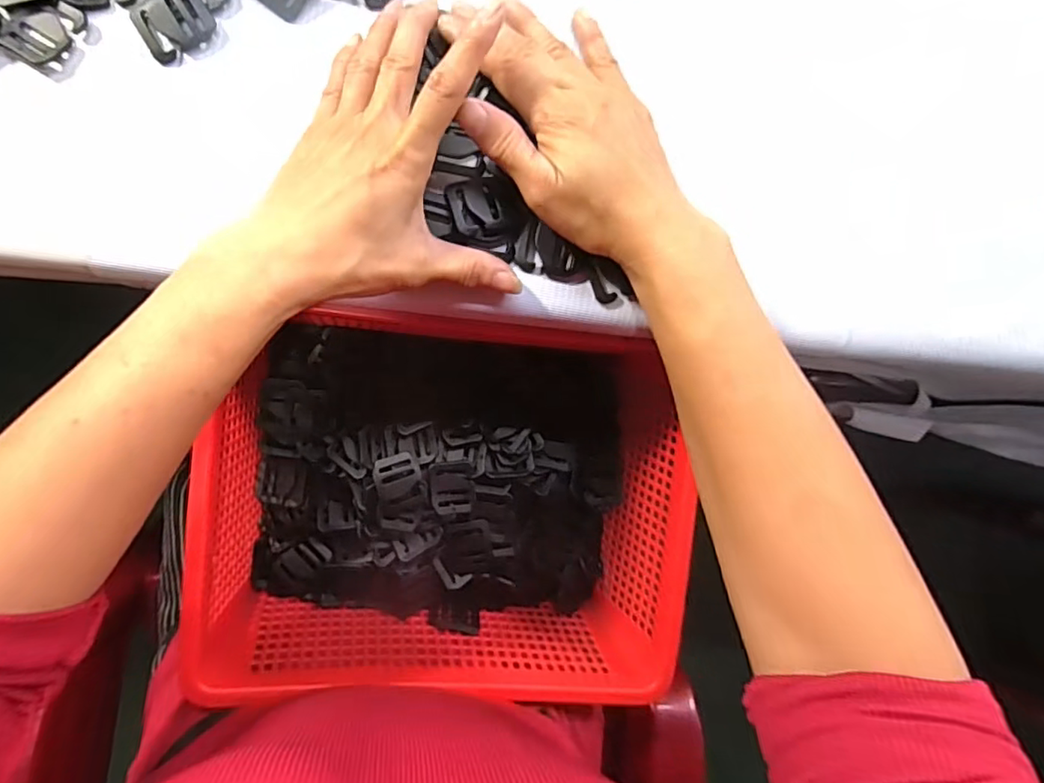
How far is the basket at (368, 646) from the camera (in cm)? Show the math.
Edge pixels: (187, 506), (698, 506)
Actual size ~ 33.6 cm
Size in pixels = 698 - 187 = 511 px
Focal length ~ 580 px
Depth = focal length * actual size / size in pixels = 580 * 33.6 / 511 = 38.1 cm
